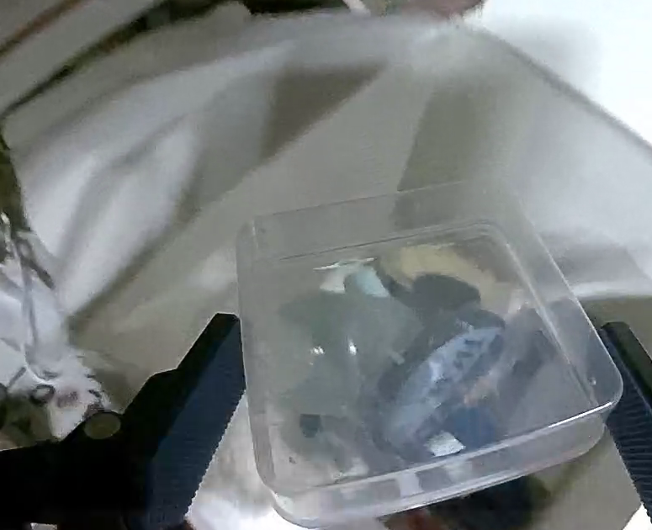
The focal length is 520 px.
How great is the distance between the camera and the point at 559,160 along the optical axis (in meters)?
0.171

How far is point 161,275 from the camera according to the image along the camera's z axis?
0.129 meters

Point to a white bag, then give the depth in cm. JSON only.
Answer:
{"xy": [583, 137], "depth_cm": 15.5}

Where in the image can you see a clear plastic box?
(415, 356)

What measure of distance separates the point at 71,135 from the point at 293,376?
134 mm

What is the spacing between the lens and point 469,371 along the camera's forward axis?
9.7 cm

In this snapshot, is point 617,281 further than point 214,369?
Yes

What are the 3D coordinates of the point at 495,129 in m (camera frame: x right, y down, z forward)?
(0.062, -0.049, 0.177)

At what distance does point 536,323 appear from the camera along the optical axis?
101 millimetres

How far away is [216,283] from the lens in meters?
0.139

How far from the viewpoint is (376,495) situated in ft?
0.300

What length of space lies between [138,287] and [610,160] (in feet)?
0.501

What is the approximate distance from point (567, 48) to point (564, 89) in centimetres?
1.4

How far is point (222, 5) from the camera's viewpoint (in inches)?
9.98

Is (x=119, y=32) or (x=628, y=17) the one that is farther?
(x=119, y=32)

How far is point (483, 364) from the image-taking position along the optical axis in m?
0.098

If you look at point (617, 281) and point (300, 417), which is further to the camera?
point (617, 281)

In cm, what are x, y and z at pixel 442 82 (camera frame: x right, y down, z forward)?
(3.9, -6.2, 16.5)
